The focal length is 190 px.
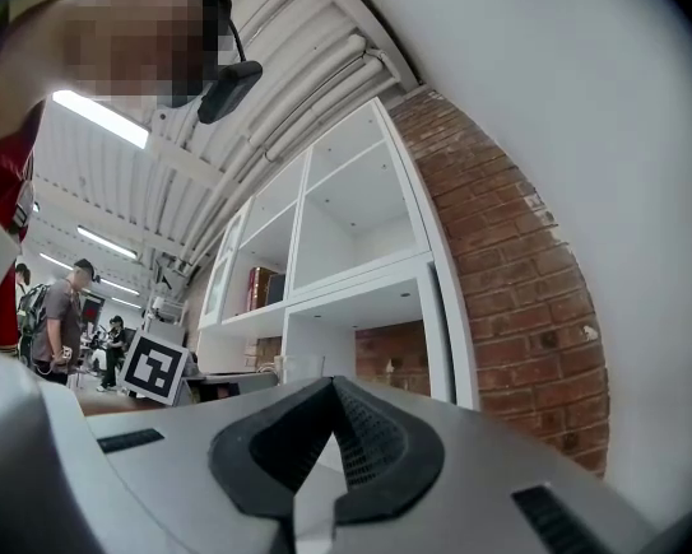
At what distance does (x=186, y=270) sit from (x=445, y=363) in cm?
381.8

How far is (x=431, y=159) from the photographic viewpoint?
686mm

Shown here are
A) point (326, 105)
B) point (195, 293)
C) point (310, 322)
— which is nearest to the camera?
point (310, 322)

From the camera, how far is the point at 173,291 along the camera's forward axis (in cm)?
301.5

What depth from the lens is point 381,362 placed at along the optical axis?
530mm

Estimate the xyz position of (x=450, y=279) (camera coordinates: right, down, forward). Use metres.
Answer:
(0.120, 0.003, 0.209)

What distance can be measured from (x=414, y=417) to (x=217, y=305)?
771 millimetres

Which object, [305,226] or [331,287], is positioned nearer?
[331,287]

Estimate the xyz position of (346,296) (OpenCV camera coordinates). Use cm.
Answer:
(0.0, 2.9, 29.2)

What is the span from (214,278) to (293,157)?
1071 mm

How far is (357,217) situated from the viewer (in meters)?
0.601

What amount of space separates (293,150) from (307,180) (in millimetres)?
1042

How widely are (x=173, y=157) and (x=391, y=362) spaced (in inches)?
95.60

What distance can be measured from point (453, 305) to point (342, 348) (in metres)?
0.331

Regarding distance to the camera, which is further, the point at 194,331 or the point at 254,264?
the point at 194,331

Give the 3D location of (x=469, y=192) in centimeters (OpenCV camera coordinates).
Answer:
(40.3, -27.2, 54.5)

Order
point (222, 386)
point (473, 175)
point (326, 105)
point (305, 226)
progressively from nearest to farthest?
point (222, 386) < point (305, 226) < point (473, 175) < point (326, 105)

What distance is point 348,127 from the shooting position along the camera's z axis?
60.0 centimetres

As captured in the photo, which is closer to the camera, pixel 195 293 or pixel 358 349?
pixel 358 349

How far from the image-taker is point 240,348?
2.866 feet

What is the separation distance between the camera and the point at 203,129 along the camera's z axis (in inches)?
49.37

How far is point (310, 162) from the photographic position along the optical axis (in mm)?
594

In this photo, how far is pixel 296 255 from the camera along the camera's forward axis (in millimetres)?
427
